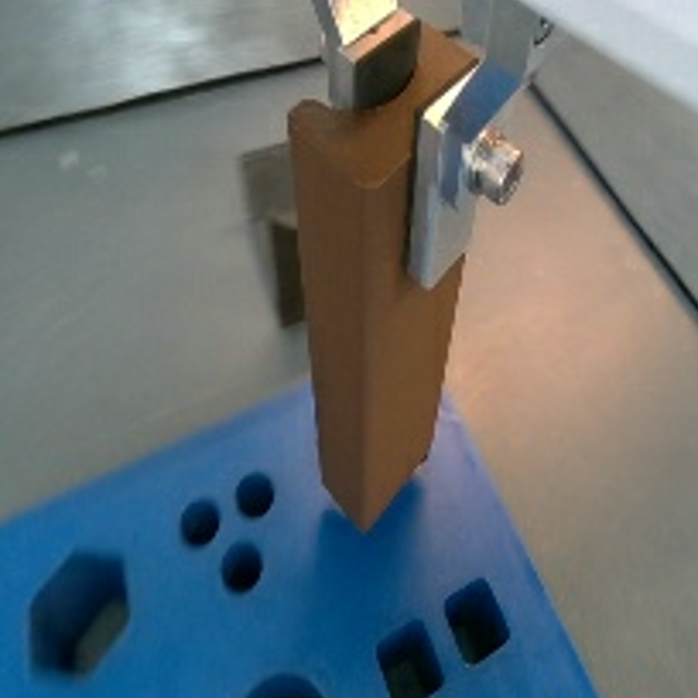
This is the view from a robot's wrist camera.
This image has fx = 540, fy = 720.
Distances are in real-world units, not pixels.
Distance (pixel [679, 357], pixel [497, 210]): 15.5cm
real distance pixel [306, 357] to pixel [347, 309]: 20.7cm
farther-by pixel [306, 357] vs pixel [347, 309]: 20.5cm
